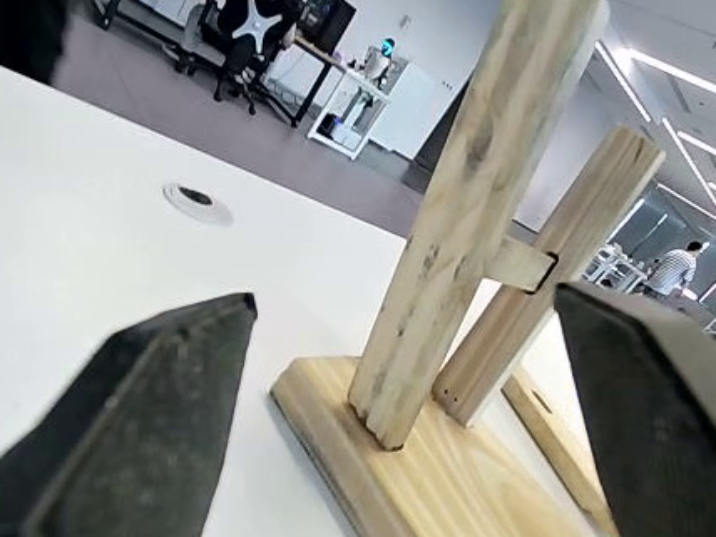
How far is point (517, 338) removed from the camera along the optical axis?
0.32 m

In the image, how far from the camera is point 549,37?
198mm

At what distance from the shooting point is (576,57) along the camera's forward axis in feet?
0.65

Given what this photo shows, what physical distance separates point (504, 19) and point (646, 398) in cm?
18.9

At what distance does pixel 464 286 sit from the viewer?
0.23 meters

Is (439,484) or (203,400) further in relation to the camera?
(439,484)

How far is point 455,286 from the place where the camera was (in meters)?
0.23

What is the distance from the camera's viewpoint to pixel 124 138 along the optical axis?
0.48 meters

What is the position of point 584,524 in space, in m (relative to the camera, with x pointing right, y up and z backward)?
(0.175, -0.198, -0.381)

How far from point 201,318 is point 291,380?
0.20m

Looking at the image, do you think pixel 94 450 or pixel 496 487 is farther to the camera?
pixel 496 487

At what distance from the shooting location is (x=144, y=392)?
0.06 m

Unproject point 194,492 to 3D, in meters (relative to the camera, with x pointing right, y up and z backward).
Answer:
(-0.024, -0.034, -0.076)

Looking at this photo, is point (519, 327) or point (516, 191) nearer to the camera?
point (516, 191)

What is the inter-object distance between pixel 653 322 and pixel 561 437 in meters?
0.42

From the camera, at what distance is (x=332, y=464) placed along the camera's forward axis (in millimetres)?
248

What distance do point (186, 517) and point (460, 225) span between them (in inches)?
6.92

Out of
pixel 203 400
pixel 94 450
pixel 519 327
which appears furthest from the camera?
pixel 519 327

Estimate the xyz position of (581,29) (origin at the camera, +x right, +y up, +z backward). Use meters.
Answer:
(0.086, 0.092, -0.195)

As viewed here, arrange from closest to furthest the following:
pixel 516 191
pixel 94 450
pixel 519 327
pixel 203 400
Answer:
pixel 94 450
pixel 203 400
pixel 516 191
pixel 519 327

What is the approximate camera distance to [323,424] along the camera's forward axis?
0.26m

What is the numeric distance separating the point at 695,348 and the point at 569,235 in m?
0.26

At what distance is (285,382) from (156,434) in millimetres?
215
